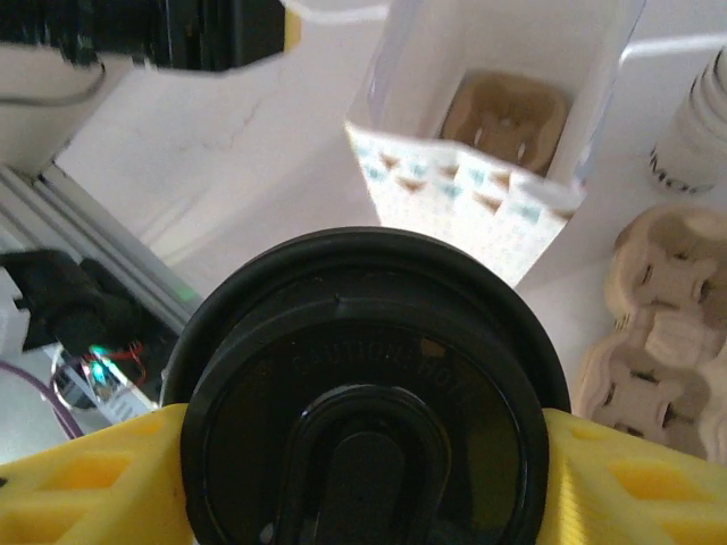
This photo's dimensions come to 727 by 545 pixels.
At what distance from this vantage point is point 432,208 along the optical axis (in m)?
0.261

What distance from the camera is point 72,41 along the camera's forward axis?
0.811 feet

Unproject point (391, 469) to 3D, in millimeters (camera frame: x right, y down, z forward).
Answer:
(5, 34, 76)

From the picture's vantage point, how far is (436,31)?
0.339 metres

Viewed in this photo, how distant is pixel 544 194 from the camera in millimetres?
192

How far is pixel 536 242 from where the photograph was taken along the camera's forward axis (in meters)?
0.235

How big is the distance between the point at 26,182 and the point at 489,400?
72.1 cm

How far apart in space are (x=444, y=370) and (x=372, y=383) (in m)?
0.013

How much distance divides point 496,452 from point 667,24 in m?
0.575

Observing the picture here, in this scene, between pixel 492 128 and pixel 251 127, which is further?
pixel 251 127

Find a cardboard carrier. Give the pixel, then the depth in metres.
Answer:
(506,114), 0.464 metres

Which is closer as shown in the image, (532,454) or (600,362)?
(532,454)

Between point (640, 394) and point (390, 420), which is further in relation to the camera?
point (640, 394)

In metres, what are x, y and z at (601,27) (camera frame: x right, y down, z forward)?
(0.187, -0.191, 0.345)

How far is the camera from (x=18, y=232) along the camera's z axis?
56.8 centimetres

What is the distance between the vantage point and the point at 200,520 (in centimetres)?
8.0

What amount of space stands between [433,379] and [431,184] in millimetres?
175

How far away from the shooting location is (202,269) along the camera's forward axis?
50.9 centimetres
